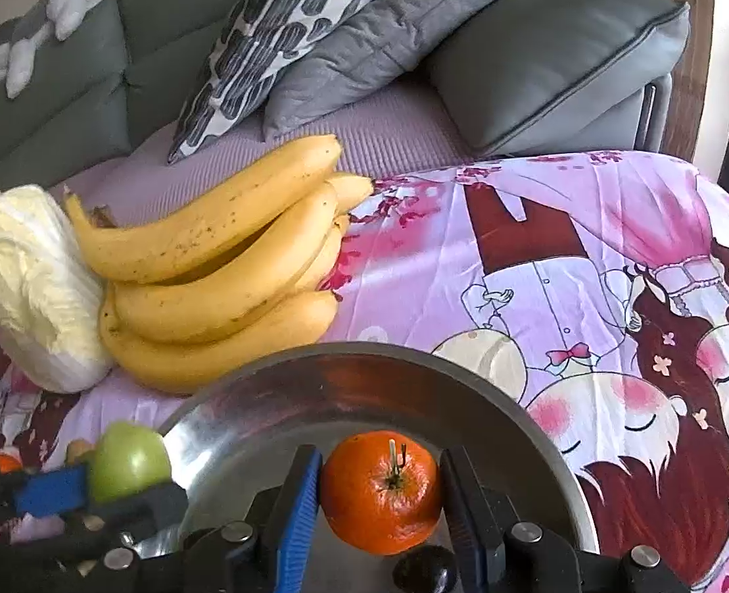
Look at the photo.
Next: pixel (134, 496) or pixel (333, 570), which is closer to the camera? pixel (134, 496)
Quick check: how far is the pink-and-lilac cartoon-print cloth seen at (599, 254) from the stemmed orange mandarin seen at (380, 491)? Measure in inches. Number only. 9.6
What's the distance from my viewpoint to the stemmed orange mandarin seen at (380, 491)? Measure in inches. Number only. 4.0
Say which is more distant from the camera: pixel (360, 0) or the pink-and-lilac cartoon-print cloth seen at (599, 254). pixel (360, 0)
